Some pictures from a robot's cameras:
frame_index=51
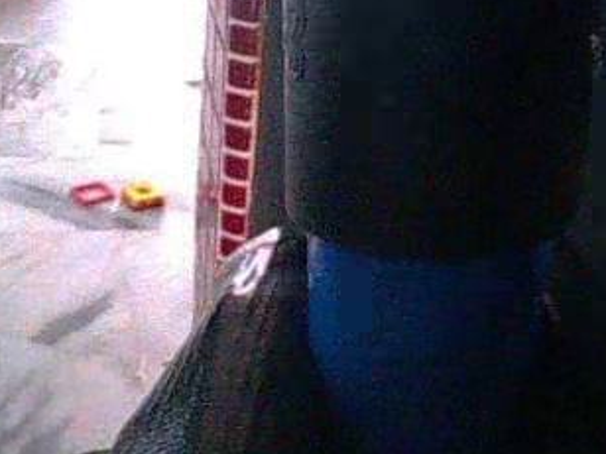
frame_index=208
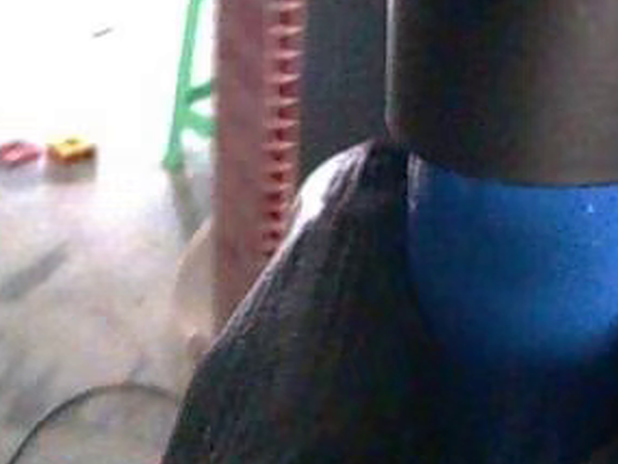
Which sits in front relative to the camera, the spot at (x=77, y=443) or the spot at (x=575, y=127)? spot at (x=575, y=127)
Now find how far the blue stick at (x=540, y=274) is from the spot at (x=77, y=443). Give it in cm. 112.8
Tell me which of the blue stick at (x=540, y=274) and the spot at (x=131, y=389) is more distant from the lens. spot at (x=131, y=389)
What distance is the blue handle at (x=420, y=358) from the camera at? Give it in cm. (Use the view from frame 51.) 6.2
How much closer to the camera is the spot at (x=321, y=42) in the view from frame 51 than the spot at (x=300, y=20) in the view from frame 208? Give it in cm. 55.6
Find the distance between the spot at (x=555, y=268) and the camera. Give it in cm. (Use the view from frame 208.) 6.2
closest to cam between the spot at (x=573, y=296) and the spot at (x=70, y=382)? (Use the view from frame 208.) spot at (x=573, y=296)
